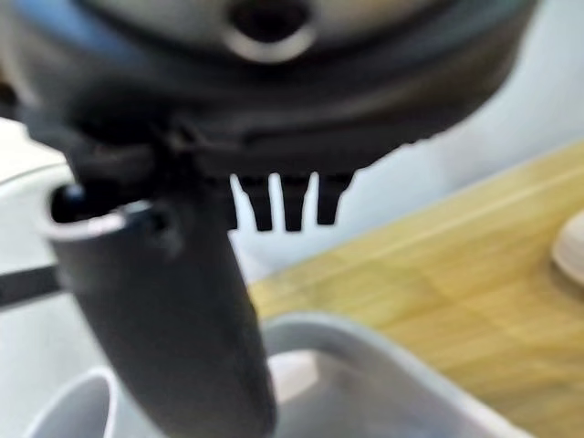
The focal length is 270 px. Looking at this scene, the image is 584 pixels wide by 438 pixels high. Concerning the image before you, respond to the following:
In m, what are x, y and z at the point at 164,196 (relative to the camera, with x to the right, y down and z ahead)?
(-0.025, -0.006, 0.055)

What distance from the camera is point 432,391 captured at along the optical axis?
0.111 m

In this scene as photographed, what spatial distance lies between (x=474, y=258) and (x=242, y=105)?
21.0 centimetres

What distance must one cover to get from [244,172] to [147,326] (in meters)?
0.039

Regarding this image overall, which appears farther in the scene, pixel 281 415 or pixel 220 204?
pixel 281 415

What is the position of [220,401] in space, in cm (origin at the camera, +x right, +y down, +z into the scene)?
(-1.9, 4.7, 7.4)

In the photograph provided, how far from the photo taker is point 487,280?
0.616 ft

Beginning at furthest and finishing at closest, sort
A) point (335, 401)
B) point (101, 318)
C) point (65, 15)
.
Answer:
point (335, 401), point (101, 318), point (65, 15)

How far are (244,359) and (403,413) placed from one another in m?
0.100

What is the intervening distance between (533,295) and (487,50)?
0.179 m

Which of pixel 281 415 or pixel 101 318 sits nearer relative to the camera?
pixel 101 318

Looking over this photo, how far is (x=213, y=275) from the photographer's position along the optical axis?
0.060 metres

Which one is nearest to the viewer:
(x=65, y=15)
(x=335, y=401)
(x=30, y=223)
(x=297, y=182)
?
(x=65, y=15)

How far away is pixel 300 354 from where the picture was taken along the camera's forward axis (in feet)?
0.529

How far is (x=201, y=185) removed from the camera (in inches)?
2.41

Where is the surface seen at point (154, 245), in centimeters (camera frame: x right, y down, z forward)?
(-2.5, 0.3, 5.2)

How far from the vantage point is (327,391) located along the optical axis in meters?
0.155

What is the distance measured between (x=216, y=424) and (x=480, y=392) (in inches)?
5.62

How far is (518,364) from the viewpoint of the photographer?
0.142 meters

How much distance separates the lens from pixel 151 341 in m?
0.061

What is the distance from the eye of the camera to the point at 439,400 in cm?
10.9

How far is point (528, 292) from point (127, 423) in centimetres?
23.8
